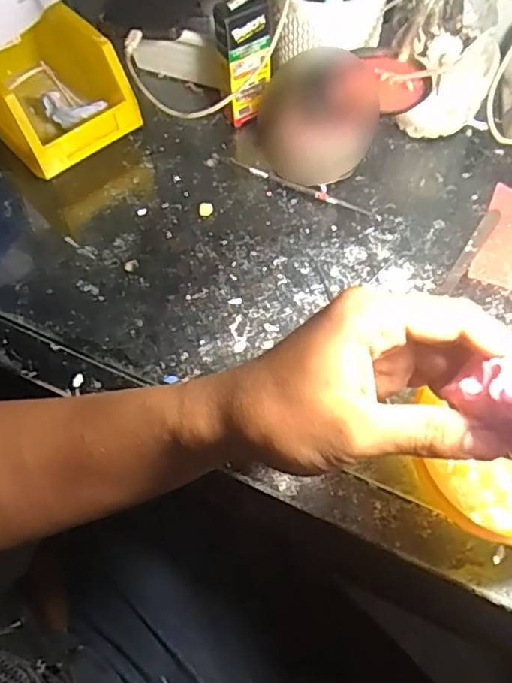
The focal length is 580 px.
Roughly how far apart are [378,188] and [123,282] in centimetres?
22.6

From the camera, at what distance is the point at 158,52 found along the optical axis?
551mm

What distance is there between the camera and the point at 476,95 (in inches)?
19.17

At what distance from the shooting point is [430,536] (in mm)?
355

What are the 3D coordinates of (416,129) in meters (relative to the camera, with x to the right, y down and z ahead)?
(0.139, -0.183, 0.515)

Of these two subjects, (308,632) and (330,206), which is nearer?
(330,206)

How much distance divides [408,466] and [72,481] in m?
0.206

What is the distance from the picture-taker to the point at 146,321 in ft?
1.437

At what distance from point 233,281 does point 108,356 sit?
0.111 metres

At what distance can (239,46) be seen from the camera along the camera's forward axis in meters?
0.476

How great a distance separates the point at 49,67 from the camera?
0.567 meters

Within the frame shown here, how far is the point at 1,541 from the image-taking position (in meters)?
0.355

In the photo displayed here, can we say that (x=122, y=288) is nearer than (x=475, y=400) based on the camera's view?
No

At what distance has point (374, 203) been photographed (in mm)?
488

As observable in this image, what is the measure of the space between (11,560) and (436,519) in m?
0.333

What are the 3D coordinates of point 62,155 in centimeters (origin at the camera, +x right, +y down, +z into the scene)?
(-16.0, -15.2, 48.1)

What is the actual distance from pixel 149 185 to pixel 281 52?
155mm

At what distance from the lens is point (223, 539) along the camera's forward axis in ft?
1.702

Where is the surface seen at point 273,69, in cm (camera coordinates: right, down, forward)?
(1.4, -23.0, 50.1)

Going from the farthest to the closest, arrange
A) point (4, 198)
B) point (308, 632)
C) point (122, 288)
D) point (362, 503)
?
point (308, 632), point (4, 198), point (122, 288), point (362, 503)

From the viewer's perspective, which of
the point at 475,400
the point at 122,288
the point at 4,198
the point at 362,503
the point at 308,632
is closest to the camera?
the point at 475,400

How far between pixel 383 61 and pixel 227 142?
0.159 metres
